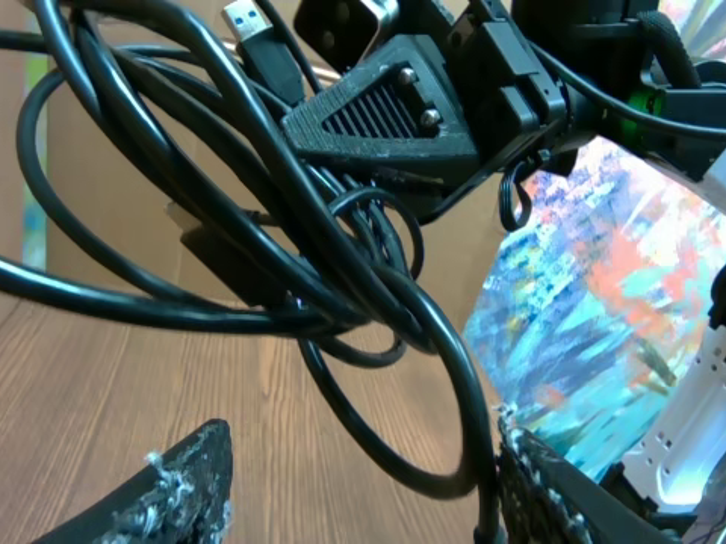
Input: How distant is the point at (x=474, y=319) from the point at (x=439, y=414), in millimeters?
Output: 353 millimeters
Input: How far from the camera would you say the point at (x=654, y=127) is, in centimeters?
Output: 25.5 centimeters
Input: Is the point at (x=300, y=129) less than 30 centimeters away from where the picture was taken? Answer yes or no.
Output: yes
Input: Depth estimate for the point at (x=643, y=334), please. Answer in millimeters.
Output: 1215 millimeters
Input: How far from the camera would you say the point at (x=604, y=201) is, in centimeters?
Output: 101.9 centimeters
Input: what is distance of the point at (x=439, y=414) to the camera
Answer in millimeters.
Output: 797 millimeters
